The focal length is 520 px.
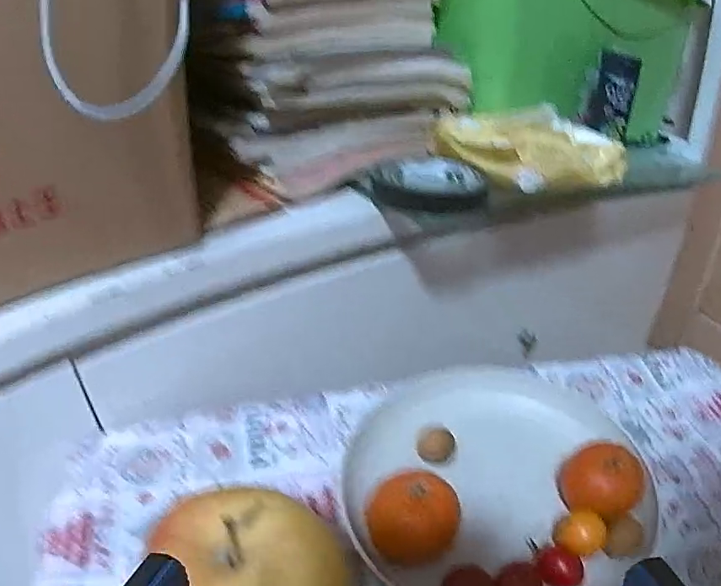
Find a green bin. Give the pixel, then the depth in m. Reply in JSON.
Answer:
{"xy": [539, 15], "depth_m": 0.436}

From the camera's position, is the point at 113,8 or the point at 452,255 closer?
the point at 113,8

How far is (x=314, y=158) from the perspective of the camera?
0.409m

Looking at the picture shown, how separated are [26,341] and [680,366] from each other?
51.0cm

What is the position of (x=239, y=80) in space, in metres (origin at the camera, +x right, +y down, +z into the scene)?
(-0.099, -0.177, 0.391)

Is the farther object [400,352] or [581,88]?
[581,88]

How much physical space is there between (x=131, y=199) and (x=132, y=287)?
5.6 cm

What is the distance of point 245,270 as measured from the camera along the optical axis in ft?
1.153

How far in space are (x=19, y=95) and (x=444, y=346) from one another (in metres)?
0.433

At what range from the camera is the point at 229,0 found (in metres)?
0.380

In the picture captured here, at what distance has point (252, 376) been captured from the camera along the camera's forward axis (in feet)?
1.296

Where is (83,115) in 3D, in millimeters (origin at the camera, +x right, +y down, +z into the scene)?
(-163, -113, 265)

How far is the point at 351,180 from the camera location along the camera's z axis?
43.1 cm

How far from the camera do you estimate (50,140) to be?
26.1cm

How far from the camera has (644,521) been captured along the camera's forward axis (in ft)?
0.819

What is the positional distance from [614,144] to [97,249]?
1.443ft

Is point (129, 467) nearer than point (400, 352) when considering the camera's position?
Yes

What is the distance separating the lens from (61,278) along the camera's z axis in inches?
11.98
